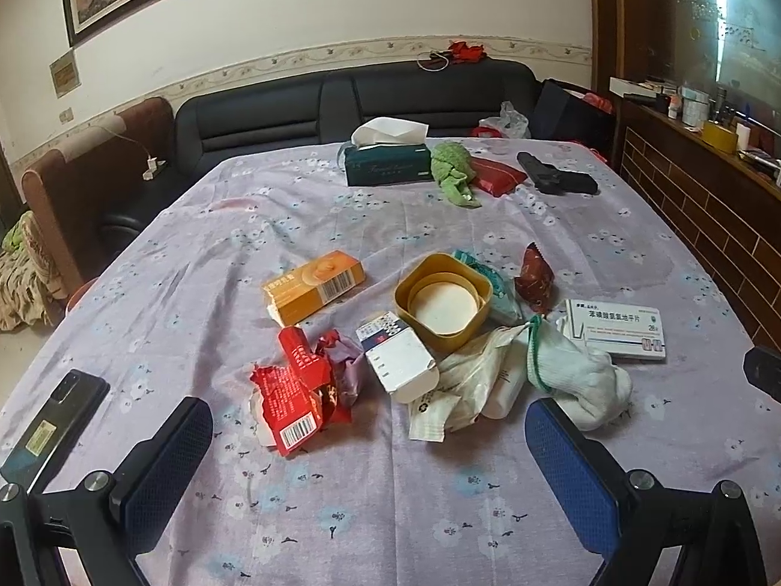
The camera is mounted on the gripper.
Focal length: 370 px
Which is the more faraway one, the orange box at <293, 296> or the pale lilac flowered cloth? That's the orange box.
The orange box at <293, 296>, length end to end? Looks like 10.7 centimeters.
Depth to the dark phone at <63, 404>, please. The dark phone at <63, 404> sits about 27.2 centimeters away.
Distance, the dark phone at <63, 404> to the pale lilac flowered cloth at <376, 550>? Roughly 33.8 centimeters.
